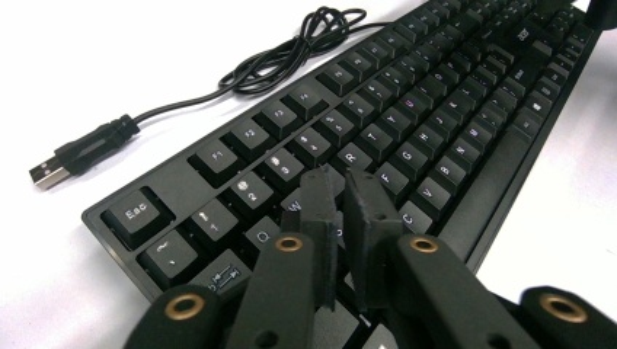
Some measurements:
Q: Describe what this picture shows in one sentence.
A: A black gripper is positioned over a black wired keyboard lying on a white surface, with its bundled cable and USB plug beside it.
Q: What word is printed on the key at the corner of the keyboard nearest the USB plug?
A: Esc
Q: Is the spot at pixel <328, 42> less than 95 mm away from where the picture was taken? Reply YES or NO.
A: NO.
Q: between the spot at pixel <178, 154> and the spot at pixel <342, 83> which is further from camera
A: The spot at pixel <342, 83>.
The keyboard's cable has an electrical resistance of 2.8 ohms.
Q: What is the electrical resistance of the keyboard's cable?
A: The cable's electrical resistance is 2.8 ohms.
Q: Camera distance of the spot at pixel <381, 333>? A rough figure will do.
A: About 106 mm.
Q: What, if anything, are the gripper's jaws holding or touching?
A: The jaws are over the keys of a black keyboard, but they don't clearly hold anything.
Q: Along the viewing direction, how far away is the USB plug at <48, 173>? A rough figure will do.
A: About 133 mm.
